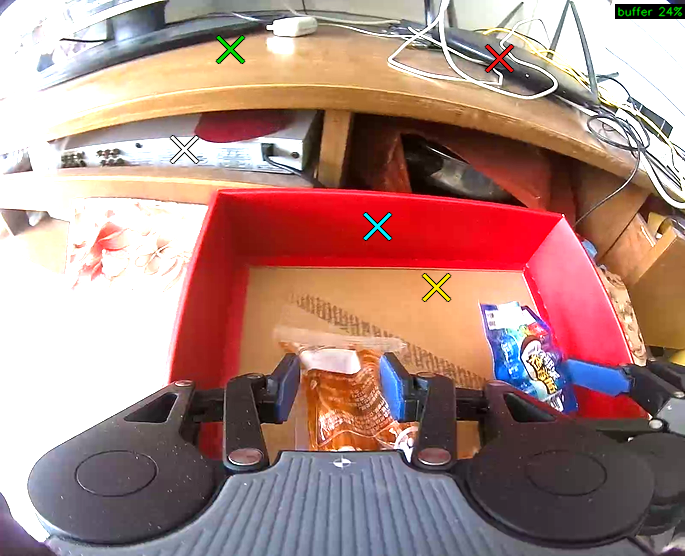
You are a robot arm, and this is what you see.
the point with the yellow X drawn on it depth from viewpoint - 0.249 meters.
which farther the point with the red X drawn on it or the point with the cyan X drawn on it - The point with the red X drawn on it.
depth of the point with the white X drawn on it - 0.253 meters.
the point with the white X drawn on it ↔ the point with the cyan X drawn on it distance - 0.195 meters.
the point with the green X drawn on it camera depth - 0.249 meters.
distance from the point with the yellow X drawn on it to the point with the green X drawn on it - 0.313 meters.
